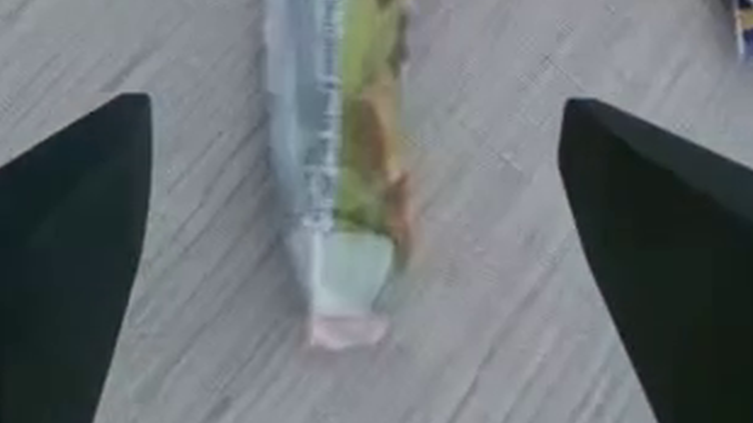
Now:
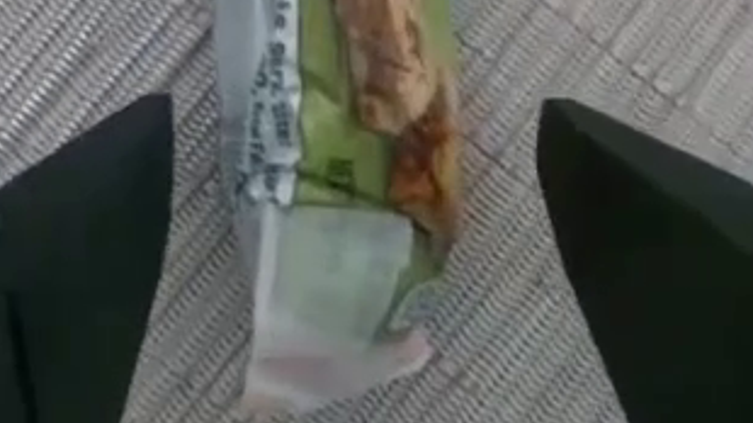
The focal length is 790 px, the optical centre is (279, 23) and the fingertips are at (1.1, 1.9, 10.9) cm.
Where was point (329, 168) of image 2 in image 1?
[350, 211]
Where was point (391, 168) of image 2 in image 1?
[384, 211]
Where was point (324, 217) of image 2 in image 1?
[347, 238]
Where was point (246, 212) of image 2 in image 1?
[299, 234]
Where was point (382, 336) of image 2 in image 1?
[374, 310]
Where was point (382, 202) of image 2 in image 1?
[379, 230]
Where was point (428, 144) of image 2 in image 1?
[401, 198]
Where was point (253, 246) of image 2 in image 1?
[306, 254]
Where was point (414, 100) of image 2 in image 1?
[393, 173]
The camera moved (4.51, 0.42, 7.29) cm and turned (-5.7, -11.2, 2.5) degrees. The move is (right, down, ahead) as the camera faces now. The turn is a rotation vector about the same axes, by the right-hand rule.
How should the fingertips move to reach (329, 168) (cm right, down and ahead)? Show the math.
In image 1: (350, 211)
Lens distortion: small
With the camera's turn undone = (350, 211) rotated by (5.7, 11.2, -2.5) degrees = (514, 128)
Shift in x = 514 − 329 = 185 px
Pixels from centre = 514 − 279 = 235 px
Depth = (focal length × move right − pixels from centre × move ahead) ÷ shift = (790 × 4.51 − 235 × 7.29) ÷ 185 = (3562.9 − 1713.15) ÷ 185 = 1849.75 ÷ 185 = 10.0 cm
Right of the camera = (x − centre x) × depth ÷ focal length = (329 − 279) × 10.0 ÷ 790 = 0.6 cm
Down from the camera = (y − centre y) × depth ÷ focal length = (168 − 23) × 10.0 ÷ 790 = 1.8 cm
From the fingertips = (right, down, depth) − fingertips = (0.6, 1.8, 10.0) − (1.1, 1.9, 10.9) = (-0.5, -0.1, -0.9) cm
Between the fingers? yes
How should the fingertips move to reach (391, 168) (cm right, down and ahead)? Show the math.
In image 1: (384, 211)
Lens distortion: small
With the camera's turn undone = (384, 211) rotated by (5.7, 11.2, -2.5) degrees = (551, 128)
Shift in x = 551 − 391 = 160 px
Pixels from centre = 551 − 279 = 272 px
Depth = (focal length × move right − pixels from centre × move ahead) ÷ shift = (790 × 4.51 − 272 × 7.29) ÷ 160 = (3562.9 − 1982.88) ÷ 160 = 1580.02 ÷ 160 = 9.9 cm
Right of the camera = (x − centre x) × depth ÷ focal length = (391 − 279) × 9.9 ÷ 790 = 1.4 cm
Down from the camera = (y − centre y) × depth ÷ focal length = (168 − 23) × 9.9 ÷ 790 = 1.8 cm
From the fingertips = (right, down, depth) − fingertips = (1.4, 1.8, 9.9) − (1.1, 1.9, 10.9) = (0.3, -0.1, -1.0) cm
Between the fingers? yes
